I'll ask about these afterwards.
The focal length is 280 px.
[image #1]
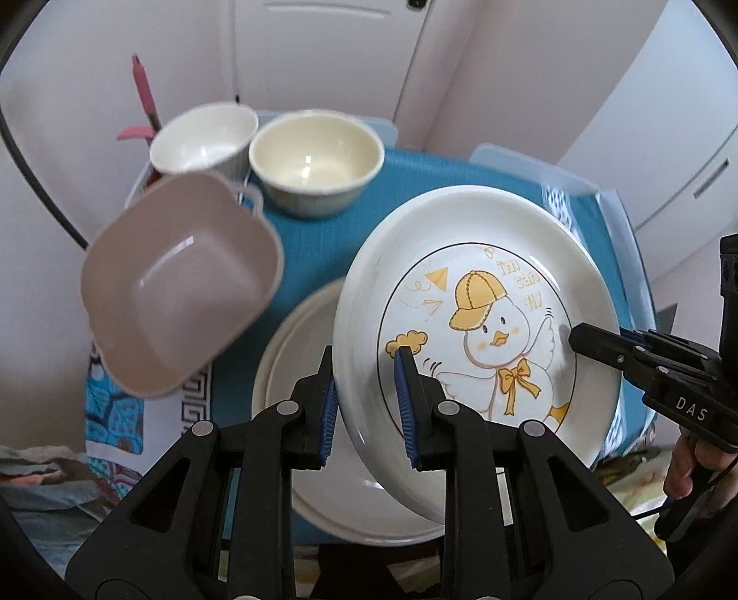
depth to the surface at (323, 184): 24.9 cm
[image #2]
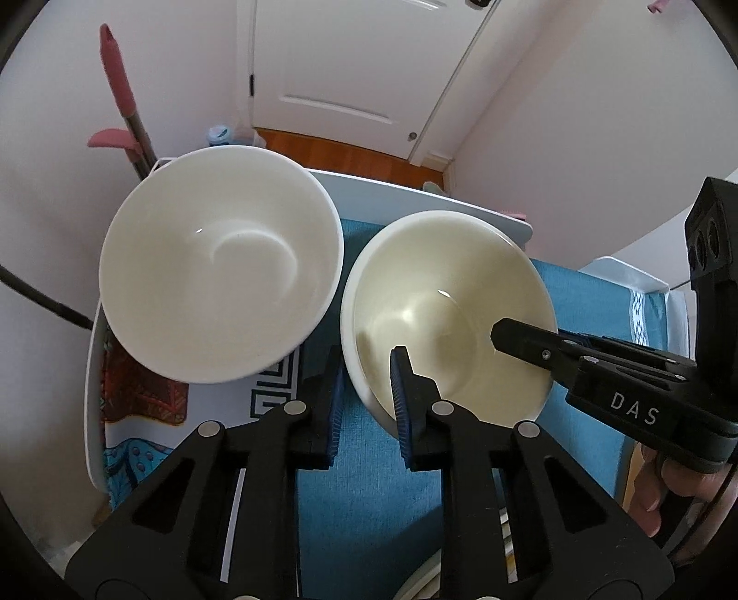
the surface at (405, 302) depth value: 13.7 cm
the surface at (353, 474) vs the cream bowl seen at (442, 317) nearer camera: The surface at (353, 474)
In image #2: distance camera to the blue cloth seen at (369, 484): 11.2 cm
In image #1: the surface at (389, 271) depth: 13.1 cm
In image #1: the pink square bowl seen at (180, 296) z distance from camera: 18.7 cm
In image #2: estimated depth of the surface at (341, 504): 10.4 cm
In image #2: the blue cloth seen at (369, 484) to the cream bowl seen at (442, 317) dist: 9.2 cm
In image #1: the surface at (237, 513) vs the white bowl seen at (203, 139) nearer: The surface at (237, 513)
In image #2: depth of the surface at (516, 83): 62.0 cm
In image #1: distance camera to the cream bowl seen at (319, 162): 24.6 cm
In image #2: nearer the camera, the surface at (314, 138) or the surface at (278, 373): The surface at (278, 373)
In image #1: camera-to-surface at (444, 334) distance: 13.3 cm
